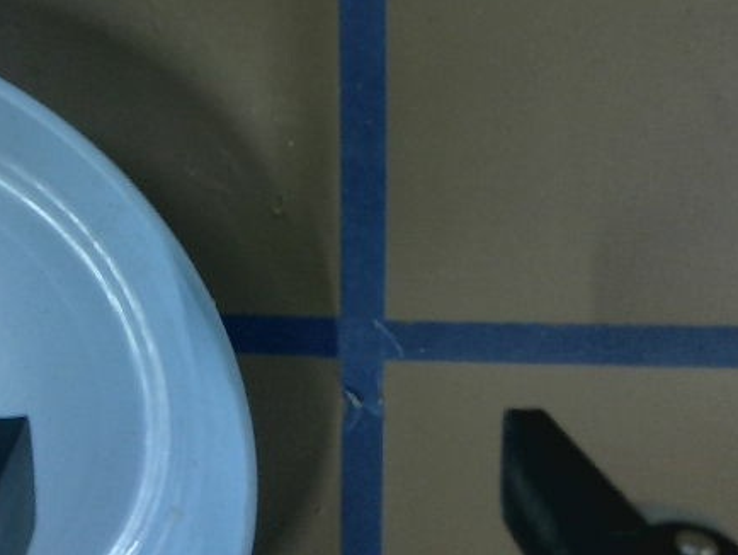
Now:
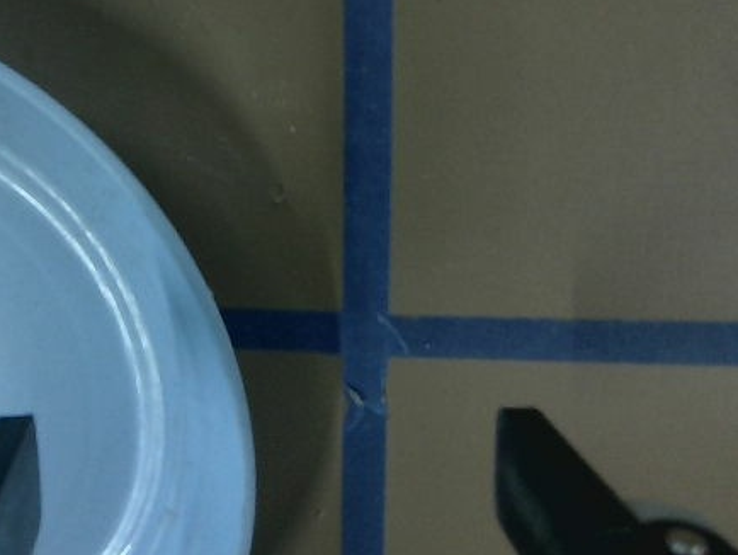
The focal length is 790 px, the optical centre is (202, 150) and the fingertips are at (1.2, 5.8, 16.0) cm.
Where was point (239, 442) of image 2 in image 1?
[242, 443]
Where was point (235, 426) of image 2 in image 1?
[238, 427]
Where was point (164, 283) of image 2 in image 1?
[168, 291]
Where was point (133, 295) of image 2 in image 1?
[139, 302]
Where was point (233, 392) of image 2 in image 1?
[236, 394]
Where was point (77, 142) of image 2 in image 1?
[83, 157]
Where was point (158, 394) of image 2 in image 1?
[164, 396]
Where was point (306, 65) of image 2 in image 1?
[304, 83]
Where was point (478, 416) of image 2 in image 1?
[473, 417]
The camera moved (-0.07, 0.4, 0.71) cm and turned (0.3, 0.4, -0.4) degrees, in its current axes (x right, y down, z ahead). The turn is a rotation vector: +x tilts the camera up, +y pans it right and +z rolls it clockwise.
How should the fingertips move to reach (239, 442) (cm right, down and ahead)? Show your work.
Same point in image 1: (242, 443)
Lens distortion: small
Without the rotation = (242, 443) rotated by (-0.3, -0.4, 0.4) degrees = (234, 448)
Parallax in y = 448 - 442 = 6 px, too small to triangulate
Depth by eye: about 16.3 cm
Right of the camera = (x - centre x) * depth / focal length = (239 - 202) * 16.3 / 790 = 0.8 cm
Down from the camera = (y - centre y) * depth / focal length = (442 - 150) * 16.3 / 790 = 6.0 cm
From the fingertips = (right, down, depth) - fingertips = (0.8, 6.0, 16.3) - (1.2, 5.8, 16.0) = (-0.4, 0.2, 0.3) cm
Is that point where the fingertips would close? yes
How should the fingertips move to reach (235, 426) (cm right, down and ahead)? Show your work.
Same point in image 1: (238, 427)
Lens distortion: small
Without the rotation = (238, 427) rotated by (-0.3, -0.4, 0.4) degrees = (231, 432)
Parallax in y = 432 - 426 = 6 px, too small to triangulate
Depth by eye: about 16.2 cm
Right of the camera = (x - centre x) * depth / focal length = (235 - 202) * 16.2 / 790 = 0.7 cm
Down from the camera = (y - centre y) * depth / focal length = (426 - 150) * 16.2 / 790 = 5.7 cm
From the fingertips = (right, down, depth) - fingertips = (0.7, 5.7, 16.2) - (1.2, 5.8, 16.0) = (-0.5, -0.1, 0.2) cm
Is that point where the fingertips would close? yes
